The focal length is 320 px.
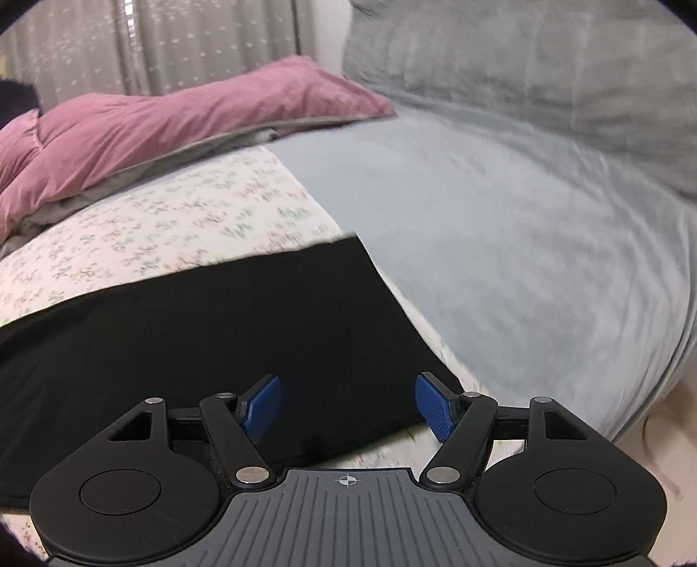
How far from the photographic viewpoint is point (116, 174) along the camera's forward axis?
58.3 centimetres

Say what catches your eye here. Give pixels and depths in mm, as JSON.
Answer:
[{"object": "floral sheet", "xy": [144, 236], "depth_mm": 406}]

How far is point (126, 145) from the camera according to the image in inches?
22.35

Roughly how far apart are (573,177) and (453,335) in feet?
1.496

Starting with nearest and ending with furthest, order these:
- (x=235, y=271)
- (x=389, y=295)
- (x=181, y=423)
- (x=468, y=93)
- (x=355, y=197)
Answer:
(x=181, y=423), (x=389, y=295), (x=235, y=271), (x=355, y=197), (x=468, y=93)

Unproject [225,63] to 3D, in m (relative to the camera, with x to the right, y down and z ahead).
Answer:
(-0.874, -1.658, 1.696)

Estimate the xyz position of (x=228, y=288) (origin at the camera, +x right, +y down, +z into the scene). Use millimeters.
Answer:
(-109, -11, 278)

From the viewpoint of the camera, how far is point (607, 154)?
41.0cm

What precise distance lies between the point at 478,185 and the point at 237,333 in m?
0.395

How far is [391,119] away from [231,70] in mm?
1747

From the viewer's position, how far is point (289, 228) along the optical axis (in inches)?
14.68

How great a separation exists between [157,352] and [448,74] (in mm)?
967

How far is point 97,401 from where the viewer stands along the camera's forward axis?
0.632 feet

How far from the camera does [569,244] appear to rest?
311 mm

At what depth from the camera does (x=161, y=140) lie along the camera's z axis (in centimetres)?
59.9

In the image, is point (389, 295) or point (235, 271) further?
point (235, 271)

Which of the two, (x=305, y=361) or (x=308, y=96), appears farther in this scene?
(x=308, y=96)

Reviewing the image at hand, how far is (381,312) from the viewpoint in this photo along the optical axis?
24.5cm
